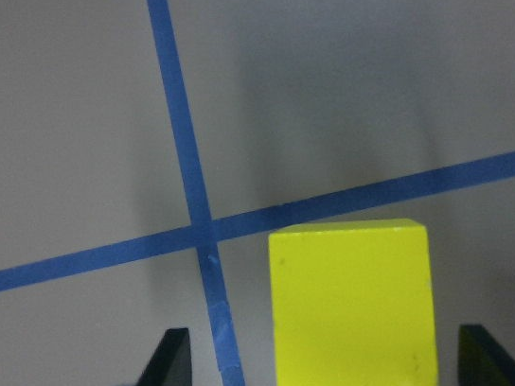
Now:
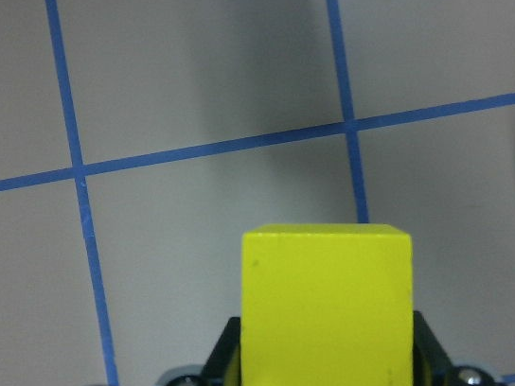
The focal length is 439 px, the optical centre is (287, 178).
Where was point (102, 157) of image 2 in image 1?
[247, 203]
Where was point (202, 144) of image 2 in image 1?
[450, 164]
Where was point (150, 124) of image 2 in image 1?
[338, 131]
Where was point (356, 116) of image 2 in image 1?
out of view
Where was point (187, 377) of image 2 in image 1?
on the gripper
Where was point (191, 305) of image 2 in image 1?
out of view
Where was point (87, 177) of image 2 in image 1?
[219, 244]
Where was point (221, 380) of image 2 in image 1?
on the gripper
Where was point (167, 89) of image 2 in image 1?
[368, 59]
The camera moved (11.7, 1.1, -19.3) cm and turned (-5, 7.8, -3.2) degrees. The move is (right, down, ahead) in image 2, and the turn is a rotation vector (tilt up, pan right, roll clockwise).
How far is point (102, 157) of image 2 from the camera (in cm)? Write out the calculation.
In image 1: (247, 203)
Lens distortion: small
Corrected for the turn = (247, 203) rotated by (5, -7.8, 3.2) degrees = (185, 161)
Disparity in x = 185 - 102 = 83 px
Pixels from centre = 185 - 287 = -102 px
Depth = (focal length * move right - pixels from centre * move ahead) / disparity = (439 * 11.7 - (-102) * (-19.3)) / 83 = (5136.3 - 1968.6) / 83 = 3167.7 / 83 = 38.2 cm
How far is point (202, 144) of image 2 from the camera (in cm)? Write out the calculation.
In image 1: (450, 164)
Lens distortion: small
Corrected for the turn = (450, 164) rotated by (5, -7.8, 3.2) degrees = (387, 134)
Disparity in x = 387 - 202 = 185 px
Pixels from centre = 387 - 287 = 100 px
Depth = (focal length * move right - pixels from centre * move ahead) / disparity = (439 * 11.7 - 100 * (-19.3)) / 185 = (5136.3 - (-1930)) / 185 = 7066.3 / 185 = 38.2 cm
